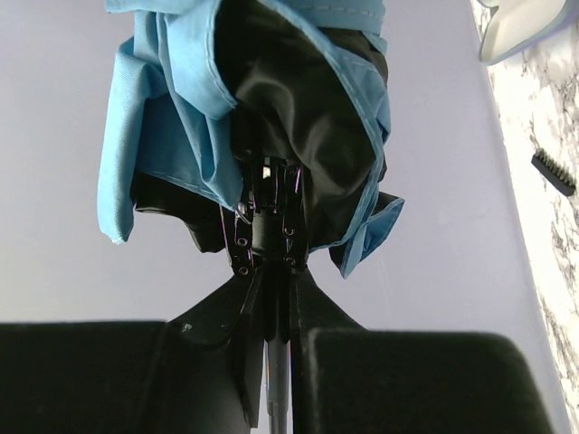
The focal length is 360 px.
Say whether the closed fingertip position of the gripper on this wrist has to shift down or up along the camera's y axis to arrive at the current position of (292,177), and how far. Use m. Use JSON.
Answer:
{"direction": "up", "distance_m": 0.031}

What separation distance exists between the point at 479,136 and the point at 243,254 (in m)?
0.60

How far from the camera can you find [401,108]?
59.6 centimetres

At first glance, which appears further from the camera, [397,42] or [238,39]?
[397,42]

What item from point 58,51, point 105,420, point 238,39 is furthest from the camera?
point 58,51

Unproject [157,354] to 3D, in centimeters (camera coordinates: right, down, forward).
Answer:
(-1.2, 1.2, 3.2)

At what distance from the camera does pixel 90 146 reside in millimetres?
577

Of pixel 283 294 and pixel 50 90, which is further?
pixel 50 90

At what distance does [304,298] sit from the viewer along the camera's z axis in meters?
0.10

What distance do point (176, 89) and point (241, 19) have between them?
0.02m

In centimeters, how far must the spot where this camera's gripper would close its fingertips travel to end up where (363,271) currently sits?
47.7

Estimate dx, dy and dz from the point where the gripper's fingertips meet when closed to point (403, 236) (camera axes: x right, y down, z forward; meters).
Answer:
(0.196, 0.007, 0.449)

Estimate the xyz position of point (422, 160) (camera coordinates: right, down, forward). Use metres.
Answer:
(0.219, -0.102, 0.594)

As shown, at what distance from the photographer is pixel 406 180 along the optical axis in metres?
0.60

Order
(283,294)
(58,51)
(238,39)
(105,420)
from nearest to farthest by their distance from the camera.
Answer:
(105,420) → (238,39) → (283,294) → (58,51)

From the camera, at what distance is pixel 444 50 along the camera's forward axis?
588 mm

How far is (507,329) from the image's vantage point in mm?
585

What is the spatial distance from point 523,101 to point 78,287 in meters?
0.75

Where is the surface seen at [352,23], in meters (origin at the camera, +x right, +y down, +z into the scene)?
(0.014, -0.046, 0.082)

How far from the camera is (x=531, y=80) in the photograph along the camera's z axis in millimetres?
468

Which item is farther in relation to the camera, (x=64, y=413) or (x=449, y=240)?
(x=449, y=240)

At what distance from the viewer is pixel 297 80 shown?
3.08 inches

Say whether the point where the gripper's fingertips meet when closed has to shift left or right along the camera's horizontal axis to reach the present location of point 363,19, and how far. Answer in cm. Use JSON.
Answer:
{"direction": "right", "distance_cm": 2.3}

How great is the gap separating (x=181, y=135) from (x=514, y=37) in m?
0.52

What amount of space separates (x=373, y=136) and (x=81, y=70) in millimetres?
651

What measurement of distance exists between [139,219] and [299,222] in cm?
53.8

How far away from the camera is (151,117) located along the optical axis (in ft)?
0.28
